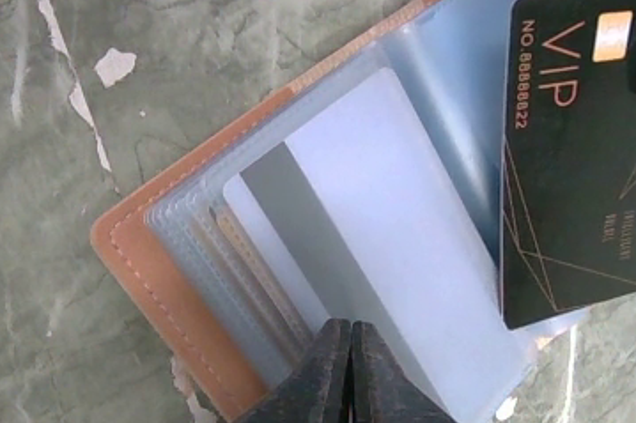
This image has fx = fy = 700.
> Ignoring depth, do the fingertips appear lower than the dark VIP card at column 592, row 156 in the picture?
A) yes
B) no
A) yes
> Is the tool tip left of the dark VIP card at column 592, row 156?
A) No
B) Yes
B) Yes
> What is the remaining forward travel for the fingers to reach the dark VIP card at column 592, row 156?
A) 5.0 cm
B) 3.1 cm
A) 5.0 cm
